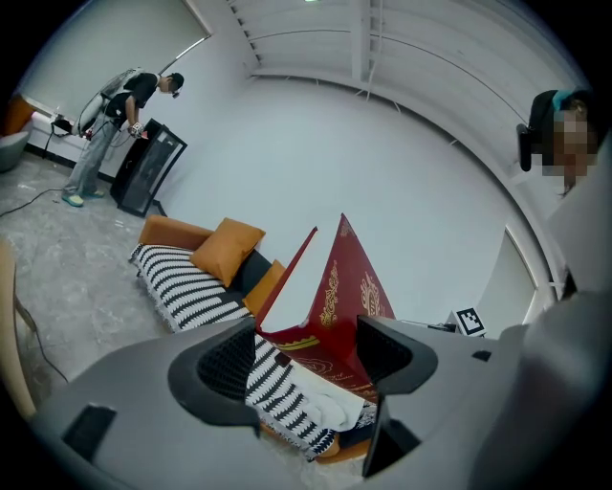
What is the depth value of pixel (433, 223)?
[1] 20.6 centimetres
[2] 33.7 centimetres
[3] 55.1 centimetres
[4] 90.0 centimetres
4
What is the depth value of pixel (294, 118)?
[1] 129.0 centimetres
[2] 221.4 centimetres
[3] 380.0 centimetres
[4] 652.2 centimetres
1
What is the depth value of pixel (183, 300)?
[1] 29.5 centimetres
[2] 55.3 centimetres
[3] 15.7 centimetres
2
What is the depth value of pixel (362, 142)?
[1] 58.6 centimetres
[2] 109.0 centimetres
2
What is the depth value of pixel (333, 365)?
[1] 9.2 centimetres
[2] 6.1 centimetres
1
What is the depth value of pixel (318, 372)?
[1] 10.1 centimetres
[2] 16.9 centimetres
1
